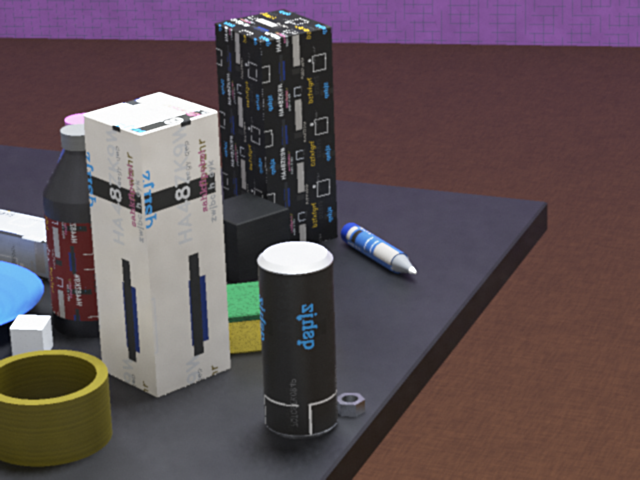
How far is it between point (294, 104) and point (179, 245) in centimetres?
28.8

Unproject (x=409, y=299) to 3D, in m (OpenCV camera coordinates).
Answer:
(0.074, 0.049, 1.694)

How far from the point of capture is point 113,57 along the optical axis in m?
4.88

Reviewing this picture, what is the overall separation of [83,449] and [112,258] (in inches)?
6.23

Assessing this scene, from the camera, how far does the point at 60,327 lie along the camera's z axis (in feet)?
5.41

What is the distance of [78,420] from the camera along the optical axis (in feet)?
4.71

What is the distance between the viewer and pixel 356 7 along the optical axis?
16.087ft

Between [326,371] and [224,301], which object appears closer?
[326,371]

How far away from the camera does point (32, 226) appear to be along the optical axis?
69.94 inches

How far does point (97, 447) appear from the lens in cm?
145.6

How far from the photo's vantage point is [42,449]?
143.3 cm

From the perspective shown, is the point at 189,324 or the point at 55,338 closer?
the point at 189,324

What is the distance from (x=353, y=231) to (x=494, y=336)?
5.083 ft

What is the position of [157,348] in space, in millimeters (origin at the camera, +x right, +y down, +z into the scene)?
(-121, 81, 1522)

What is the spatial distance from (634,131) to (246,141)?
2.58 metres

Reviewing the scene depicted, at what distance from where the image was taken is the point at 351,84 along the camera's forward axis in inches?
181.89

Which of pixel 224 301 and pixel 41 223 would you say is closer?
pixel 224 301

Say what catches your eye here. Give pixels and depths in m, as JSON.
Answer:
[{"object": "can", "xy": [298, 339], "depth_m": 1.432}, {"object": "block", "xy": [31, 334], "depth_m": 1.599}]
